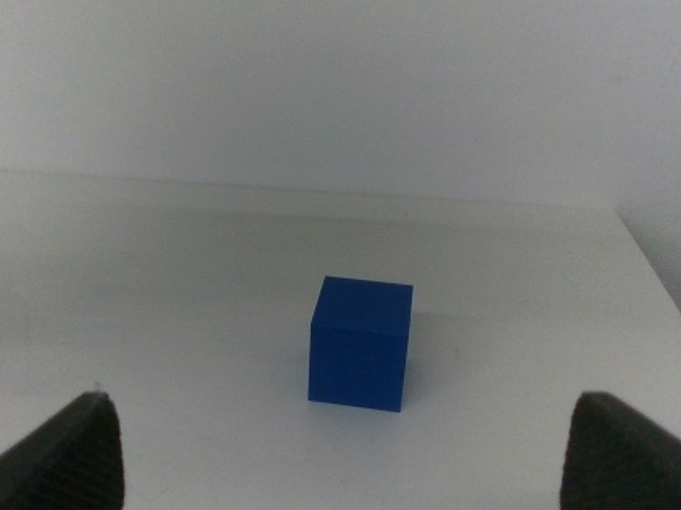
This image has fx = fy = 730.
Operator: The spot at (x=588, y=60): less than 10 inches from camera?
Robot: no
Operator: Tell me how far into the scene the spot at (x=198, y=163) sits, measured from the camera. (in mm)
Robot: 633 millimetres
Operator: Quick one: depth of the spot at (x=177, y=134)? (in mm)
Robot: 621 millimetres
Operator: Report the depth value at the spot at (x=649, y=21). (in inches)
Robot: 22.3 inches
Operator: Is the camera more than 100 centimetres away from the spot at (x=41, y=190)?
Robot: no
